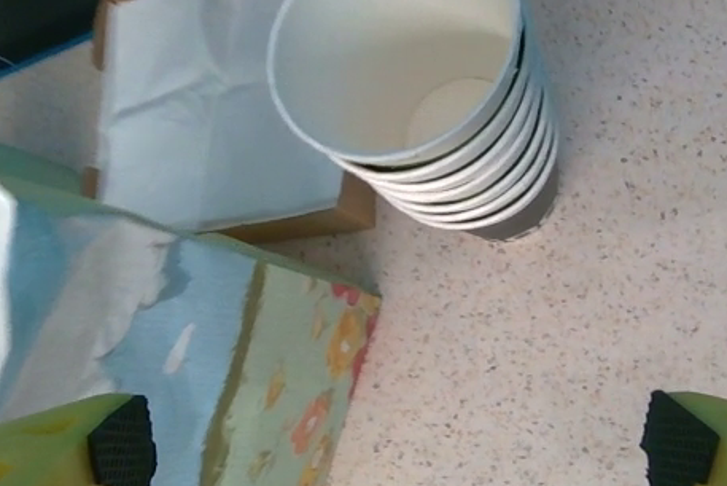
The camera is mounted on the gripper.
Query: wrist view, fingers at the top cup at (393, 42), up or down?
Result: Up.
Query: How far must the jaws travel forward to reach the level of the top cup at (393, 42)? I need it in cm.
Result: ~18.6cm.
